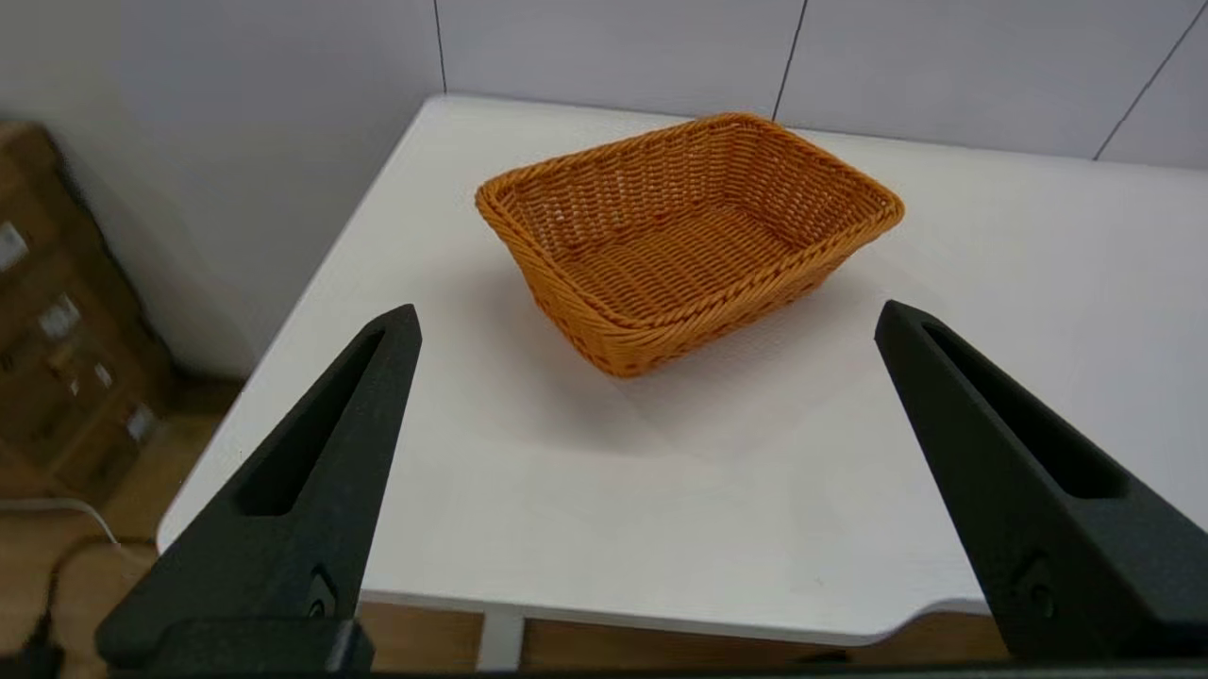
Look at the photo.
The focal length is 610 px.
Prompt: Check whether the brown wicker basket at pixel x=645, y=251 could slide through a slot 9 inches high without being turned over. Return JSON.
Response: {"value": true}

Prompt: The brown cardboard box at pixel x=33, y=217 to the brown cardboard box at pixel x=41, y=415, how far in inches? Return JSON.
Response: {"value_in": 12.5}

